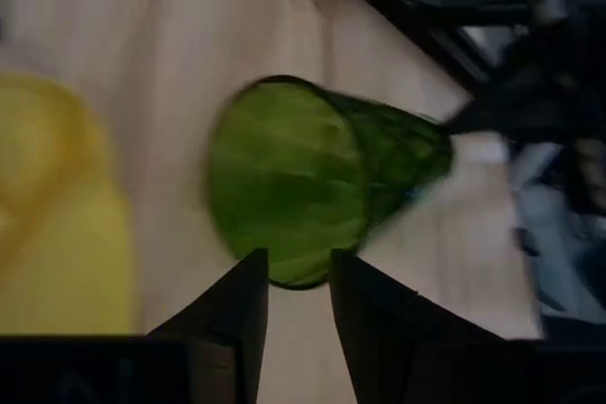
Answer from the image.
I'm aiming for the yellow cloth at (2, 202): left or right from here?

left

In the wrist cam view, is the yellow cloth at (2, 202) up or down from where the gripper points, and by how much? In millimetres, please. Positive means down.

-22

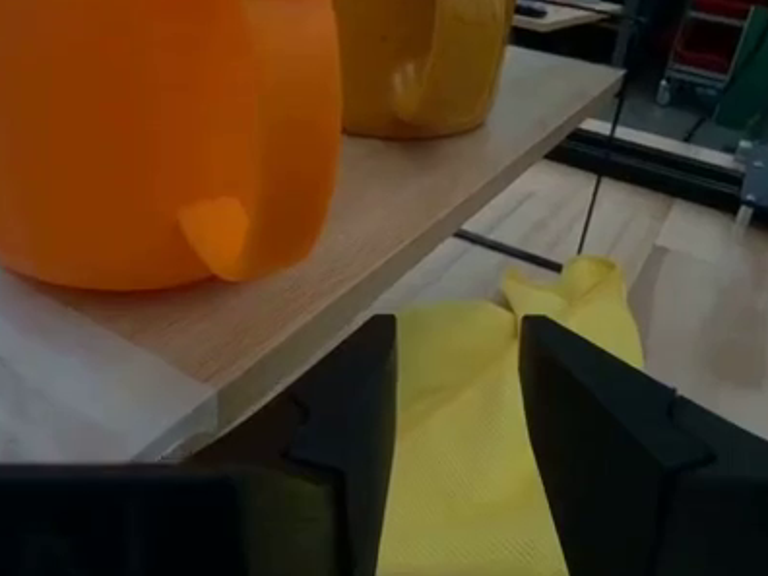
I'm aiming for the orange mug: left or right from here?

left

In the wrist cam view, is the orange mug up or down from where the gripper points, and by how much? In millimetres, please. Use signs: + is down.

-46

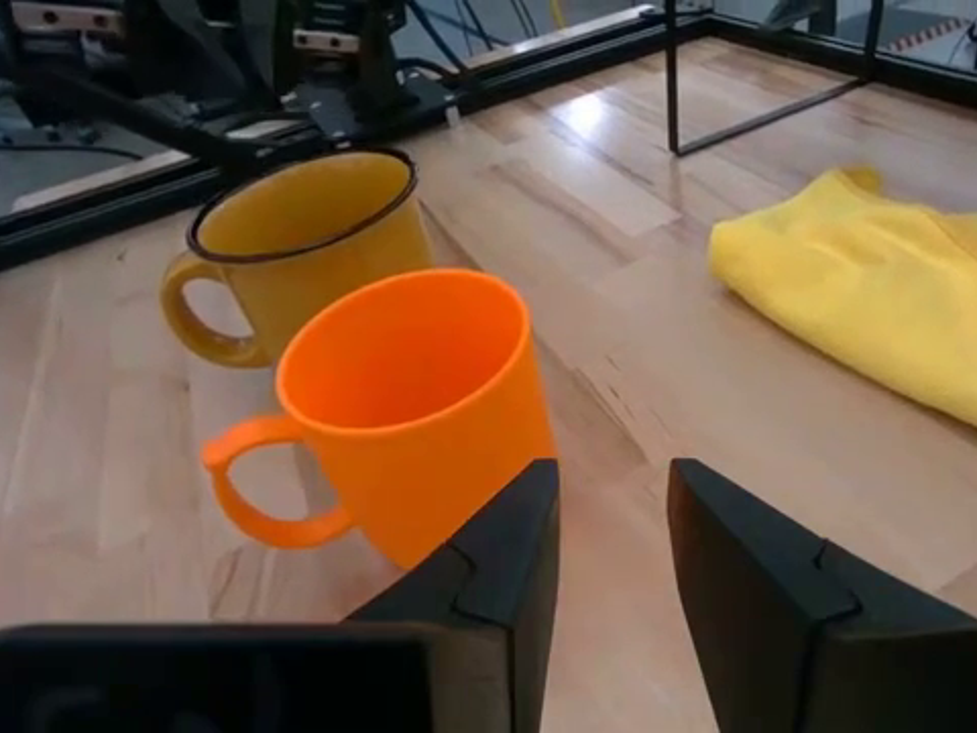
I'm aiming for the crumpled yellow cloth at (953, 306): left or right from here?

right

